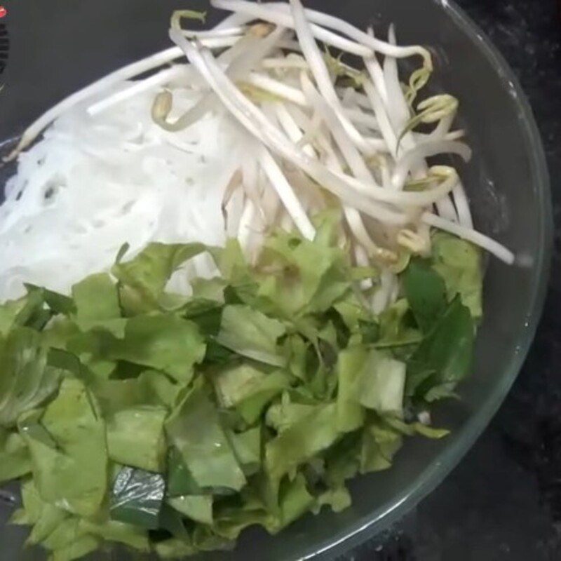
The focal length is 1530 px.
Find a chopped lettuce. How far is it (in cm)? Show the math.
Pixel: (69, 449)
Opposite edges: (62, 381), (76, 514)
Size in the image = sqrt((76 - 62)**2 + (514 - 381)**2) = 134 px
True size ~ 4.0 cm
Depth = focal length * true size / size in the image = 1530 * 4.0 / 134 = 45.7 cm
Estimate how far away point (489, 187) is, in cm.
51.5
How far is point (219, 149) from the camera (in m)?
0.528
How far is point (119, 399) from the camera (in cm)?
45.6
